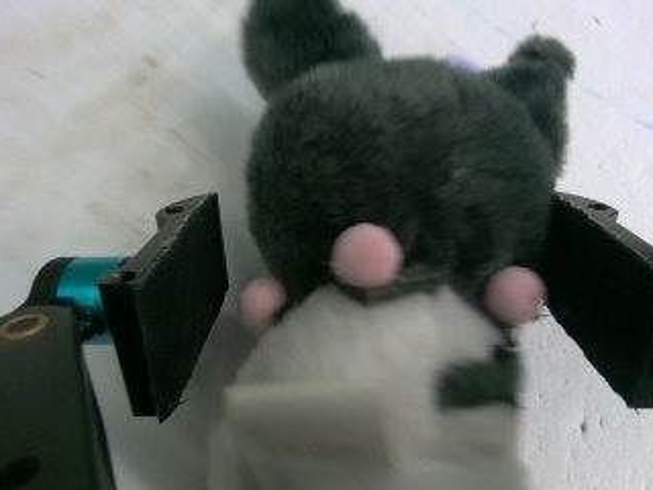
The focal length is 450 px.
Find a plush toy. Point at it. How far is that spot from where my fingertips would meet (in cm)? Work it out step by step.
Where the fingertips would meet: pixel (379, 270), depth: about 11.2 cm
Plush toy: pixel (407, 158), depth: about 7.9 cm
Ahead = object depth - fingertip depth = 7.9 - 11.2 = -3.3 cm
Right of the fingertips: about 0.2 cm
Down from the fingertips: about -2.2 cm
Straight-line distance = sqrt(ahead^2 + right^2 + down^2) = sqrt((-3.3)^2 + 0.2^2 + (-2.2)^2) = 4.0 cm
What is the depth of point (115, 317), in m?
0.07
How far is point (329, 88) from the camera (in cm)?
8.3
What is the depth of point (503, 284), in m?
0.08
